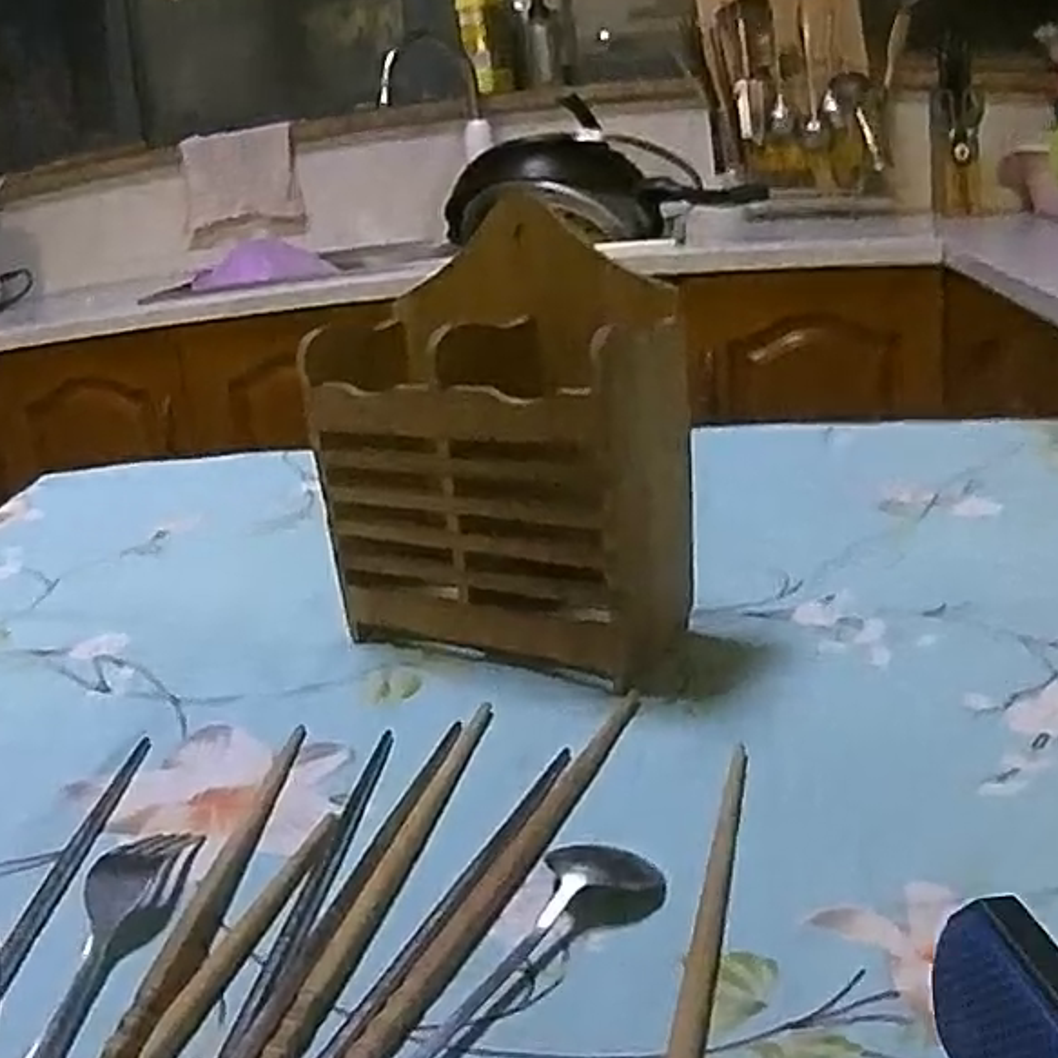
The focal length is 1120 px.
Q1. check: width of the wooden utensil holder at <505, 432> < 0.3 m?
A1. Yep

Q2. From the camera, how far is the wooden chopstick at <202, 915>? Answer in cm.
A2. 32.0 cm

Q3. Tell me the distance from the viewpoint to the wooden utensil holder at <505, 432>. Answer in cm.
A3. 41.2 cm

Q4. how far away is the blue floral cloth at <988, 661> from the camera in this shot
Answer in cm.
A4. 39.9 cm

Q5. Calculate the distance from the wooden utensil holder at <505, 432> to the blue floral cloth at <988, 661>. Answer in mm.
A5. 207 mm

